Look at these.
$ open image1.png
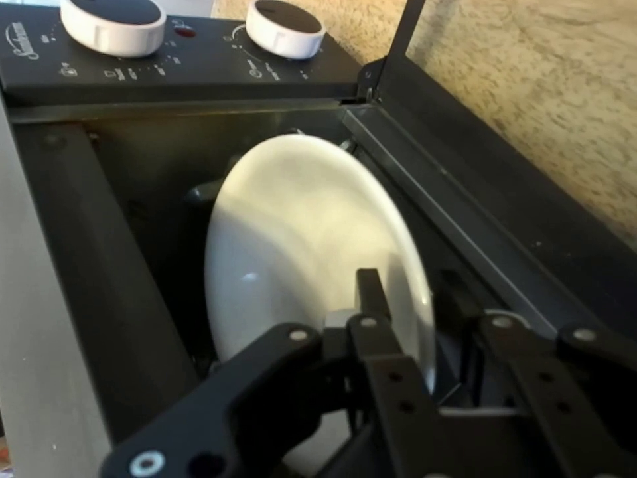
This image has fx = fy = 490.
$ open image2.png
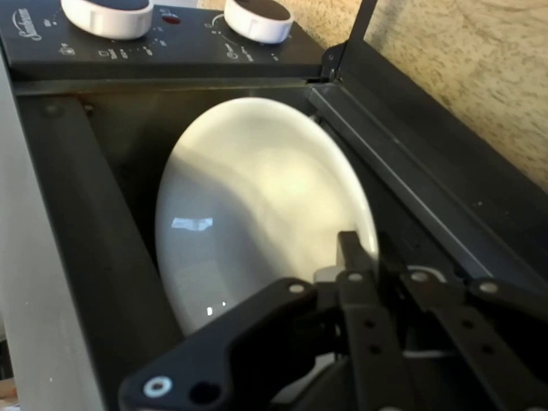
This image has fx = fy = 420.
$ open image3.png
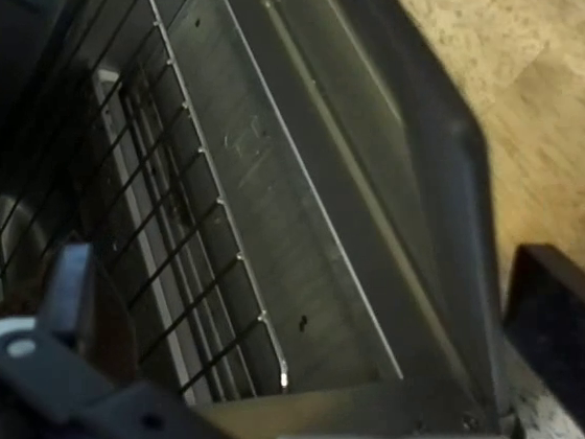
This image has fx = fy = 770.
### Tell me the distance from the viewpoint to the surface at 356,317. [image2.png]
It's about 3.9 in away.

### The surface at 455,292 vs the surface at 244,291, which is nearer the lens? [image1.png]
The closer one is the surface at 455,292.

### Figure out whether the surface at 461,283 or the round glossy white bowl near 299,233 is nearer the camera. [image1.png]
It's the surface at 461,283.

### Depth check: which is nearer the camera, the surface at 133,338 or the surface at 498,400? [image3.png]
The surface at 498,400 sits closer.

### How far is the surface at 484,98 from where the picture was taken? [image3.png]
Depth: 11.8 in.

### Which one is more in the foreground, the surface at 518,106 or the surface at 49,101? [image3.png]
Pretty sure it's the surface at 518,106.

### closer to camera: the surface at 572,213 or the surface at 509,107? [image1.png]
Closer: the surface at 572,213

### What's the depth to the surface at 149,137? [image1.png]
The depth is 8.4 in.

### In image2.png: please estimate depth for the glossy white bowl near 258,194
Somewhere near 8.2 in.

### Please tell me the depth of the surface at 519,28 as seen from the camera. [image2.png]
Somewhere near 8.1 in.

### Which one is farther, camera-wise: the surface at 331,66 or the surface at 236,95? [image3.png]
The surface at 236,95 is the more distant one.

